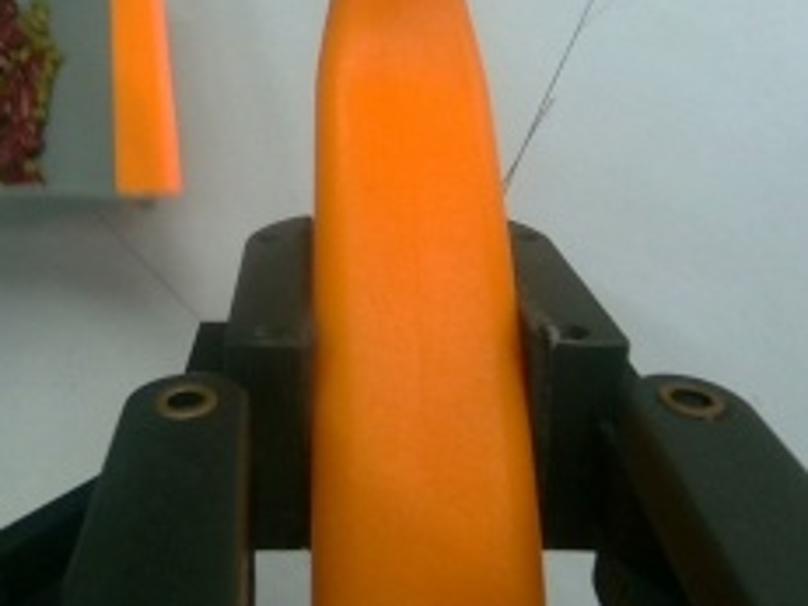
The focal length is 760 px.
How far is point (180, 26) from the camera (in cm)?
32.8
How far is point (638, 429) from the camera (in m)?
0.070
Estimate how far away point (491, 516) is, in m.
0.073
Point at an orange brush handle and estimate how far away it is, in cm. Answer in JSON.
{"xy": [424, 534], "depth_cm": 7.3}
